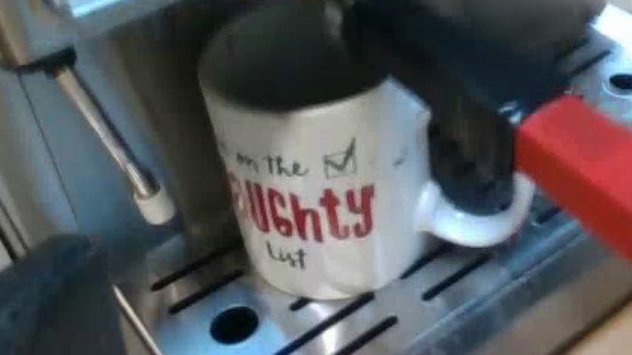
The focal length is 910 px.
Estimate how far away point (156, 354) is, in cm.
35.2
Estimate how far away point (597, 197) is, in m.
0.204
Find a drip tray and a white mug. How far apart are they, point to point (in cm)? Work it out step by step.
Drip tray: pixel (427, 351), depth ≈ 34.4 cm
White mug: pixel (322, 139), depth ≈ 31.6 cm
Offset across the image ≈ 8.9 cm
Depth offset = 34.4 - 31.6 = 2.8 cm
Total distance = √(offset across the image² + depth offset²) = √(8.9² + 2.8²) = 9.3 cm
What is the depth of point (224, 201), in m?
0.403
